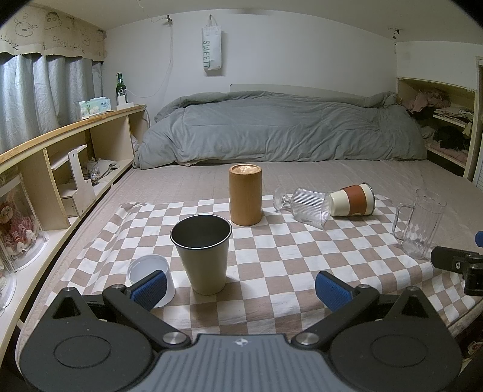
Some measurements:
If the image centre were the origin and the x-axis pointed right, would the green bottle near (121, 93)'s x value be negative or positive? Negative
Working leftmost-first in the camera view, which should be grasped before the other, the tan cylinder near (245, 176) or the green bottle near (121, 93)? The green bottle
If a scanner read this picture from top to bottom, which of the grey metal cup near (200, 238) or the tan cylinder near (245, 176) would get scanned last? The grey metal cup
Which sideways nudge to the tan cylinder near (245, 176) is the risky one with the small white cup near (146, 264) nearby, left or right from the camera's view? Left
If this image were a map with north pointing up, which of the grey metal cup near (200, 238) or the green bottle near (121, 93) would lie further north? The green bottle
